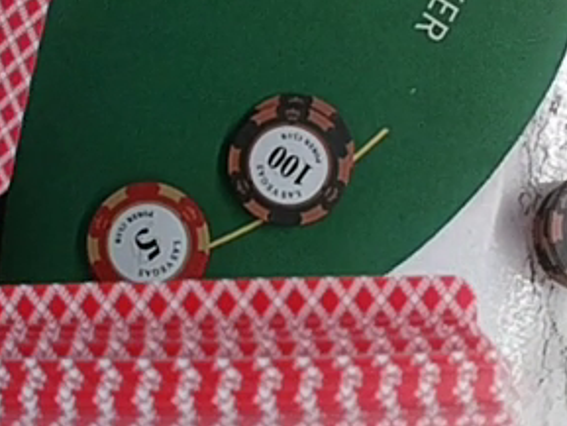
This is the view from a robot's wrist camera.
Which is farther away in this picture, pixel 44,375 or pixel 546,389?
pixel 546,389
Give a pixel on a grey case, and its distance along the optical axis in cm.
no grey case in this image
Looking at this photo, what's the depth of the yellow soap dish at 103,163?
can't see any yellow soap dish
